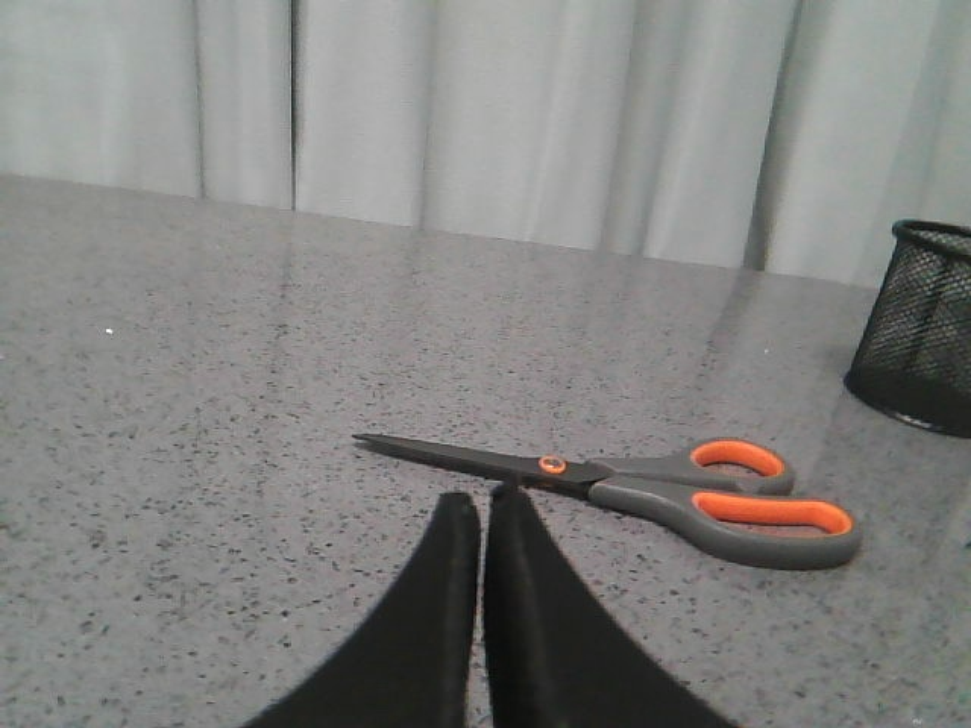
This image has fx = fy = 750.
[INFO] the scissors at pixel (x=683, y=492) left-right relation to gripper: right
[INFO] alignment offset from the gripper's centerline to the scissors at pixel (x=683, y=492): 0.080 meters to the right; 0.090 meters down
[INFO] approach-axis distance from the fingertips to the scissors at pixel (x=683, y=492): 0.156 meters
